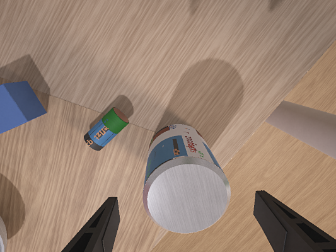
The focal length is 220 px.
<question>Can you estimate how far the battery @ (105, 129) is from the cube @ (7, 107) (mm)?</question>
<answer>98</answer>
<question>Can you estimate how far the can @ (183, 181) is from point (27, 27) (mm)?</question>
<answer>232</answer>
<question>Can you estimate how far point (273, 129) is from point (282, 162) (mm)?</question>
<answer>228</answer>
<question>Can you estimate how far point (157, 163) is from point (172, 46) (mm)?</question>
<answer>139</answer>
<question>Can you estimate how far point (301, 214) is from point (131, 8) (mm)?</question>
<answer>1678</answer>
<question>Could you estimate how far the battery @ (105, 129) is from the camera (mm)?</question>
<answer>243</answer>
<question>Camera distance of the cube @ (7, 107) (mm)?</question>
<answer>217</answer>
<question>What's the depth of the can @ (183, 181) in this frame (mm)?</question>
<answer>170</answer>
